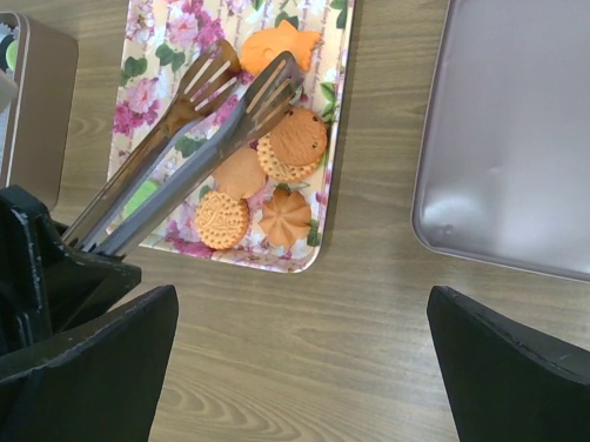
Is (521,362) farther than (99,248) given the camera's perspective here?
No

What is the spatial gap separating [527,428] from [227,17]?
1.205ft

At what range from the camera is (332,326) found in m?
0.333

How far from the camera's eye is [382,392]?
12.43 inches

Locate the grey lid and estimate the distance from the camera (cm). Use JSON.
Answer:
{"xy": [556, 112], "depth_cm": 27.2}

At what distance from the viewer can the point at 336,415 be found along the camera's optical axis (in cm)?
33.0

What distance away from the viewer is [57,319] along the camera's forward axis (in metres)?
0.233

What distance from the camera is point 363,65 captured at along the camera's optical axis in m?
0.327

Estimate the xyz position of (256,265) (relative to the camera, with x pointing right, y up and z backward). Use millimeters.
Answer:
(-29, -33, -346)

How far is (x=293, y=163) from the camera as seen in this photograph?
1.055 feet

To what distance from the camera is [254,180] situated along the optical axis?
1.126 feet

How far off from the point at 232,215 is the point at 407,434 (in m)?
0.201

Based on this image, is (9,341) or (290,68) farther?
(290,68)

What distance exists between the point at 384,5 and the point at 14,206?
0.868ft

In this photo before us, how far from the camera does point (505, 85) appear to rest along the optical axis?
28.4 cm

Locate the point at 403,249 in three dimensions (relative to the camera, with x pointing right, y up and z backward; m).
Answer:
(0.074, -0.020, -0.312)

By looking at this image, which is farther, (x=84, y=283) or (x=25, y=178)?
(x=25, y=178)

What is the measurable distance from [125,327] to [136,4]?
0.389 meters
